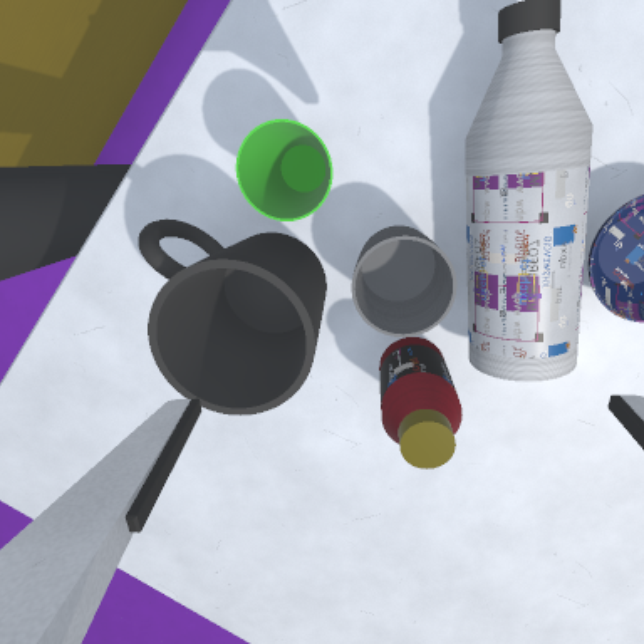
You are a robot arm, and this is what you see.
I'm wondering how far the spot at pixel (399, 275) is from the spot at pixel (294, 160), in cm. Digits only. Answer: 10
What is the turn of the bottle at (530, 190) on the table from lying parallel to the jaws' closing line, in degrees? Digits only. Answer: 85
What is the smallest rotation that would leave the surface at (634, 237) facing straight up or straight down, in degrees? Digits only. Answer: 0
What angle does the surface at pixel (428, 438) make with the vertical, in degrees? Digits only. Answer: 90
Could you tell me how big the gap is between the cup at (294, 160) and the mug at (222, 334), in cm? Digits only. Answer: 2
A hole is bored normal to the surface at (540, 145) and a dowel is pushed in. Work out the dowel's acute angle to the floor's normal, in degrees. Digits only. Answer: 5
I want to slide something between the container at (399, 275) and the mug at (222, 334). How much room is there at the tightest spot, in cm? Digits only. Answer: 2
